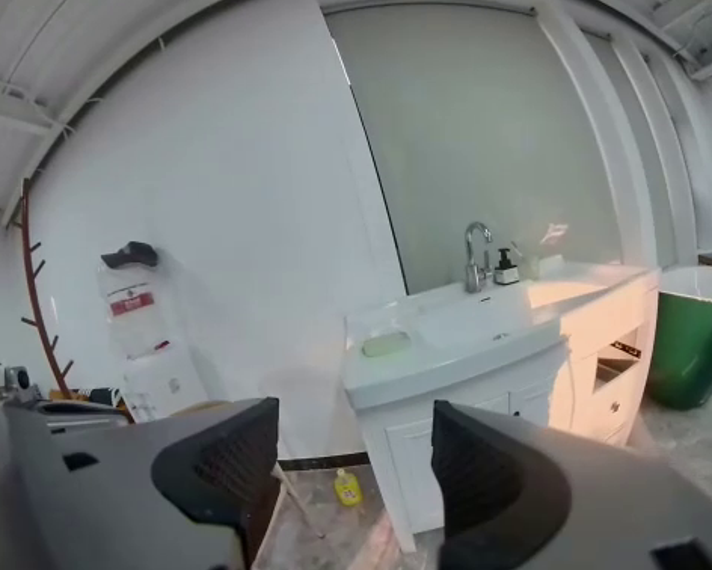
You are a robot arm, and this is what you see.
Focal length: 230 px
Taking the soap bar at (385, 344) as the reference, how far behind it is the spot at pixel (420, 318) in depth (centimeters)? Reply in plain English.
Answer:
17.8 centimeters.
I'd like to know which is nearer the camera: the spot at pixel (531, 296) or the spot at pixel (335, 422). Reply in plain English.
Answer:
Closer: the spot at pixel (531, 296)
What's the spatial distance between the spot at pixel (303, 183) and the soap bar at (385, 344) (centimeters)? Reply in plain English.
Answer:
Roughly 69.7 centimeters.
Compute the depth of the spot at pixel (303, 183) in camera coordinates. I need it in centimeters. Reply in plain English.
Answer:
Around 86.8 centimeters.
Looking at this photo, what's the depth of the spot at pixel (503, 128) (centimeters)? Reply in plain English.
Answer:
Looks like 94.6 centimeters.
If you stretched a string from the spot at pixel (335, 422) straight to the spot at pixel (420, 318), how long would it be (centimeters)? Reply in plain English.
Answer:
About 64.7 centimeters, straight-line.
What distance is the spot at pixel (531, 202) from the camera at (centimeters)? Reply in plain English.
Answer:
About 97.7 centimeters from the camera.
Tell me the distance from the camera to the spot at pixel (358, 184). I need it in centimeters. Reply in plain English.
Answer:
The spot at pixel (358, 184) sits about 85.9 centimeters away.
